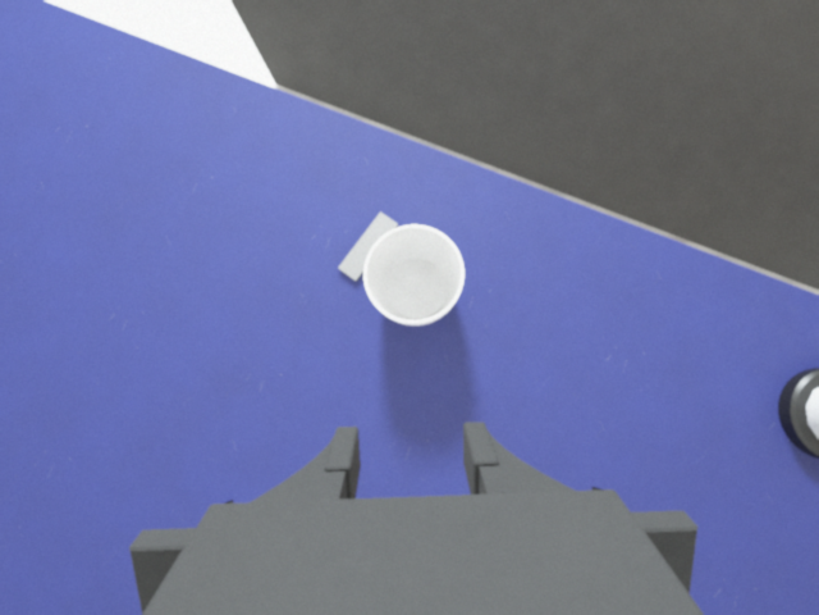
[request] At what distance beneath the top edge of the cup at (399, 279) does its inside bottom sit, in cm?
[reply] 7.3 cm.
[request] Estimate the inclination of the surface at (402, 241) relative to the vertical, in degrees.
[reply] 6 deg.
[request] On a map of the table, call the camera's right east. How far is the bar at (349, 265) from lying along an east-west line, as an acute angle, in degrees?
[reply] 54 deg.
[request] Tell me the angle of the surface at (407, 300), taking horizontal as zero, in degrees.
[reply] 0 deg.
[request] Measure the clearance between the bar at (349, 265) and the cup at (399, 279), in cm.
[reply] 2.1 cm.
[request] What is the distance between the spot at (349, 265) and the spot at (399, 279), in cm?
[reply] 5.6 cm.
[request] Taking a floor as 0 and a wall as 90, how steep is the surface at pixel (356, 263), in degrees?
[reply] 1 deg.
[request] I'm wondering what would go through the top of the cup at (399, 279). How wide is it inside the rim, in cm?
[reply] 8.7 cm.
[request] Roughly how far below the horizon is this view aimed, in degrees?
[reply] 81 deg.
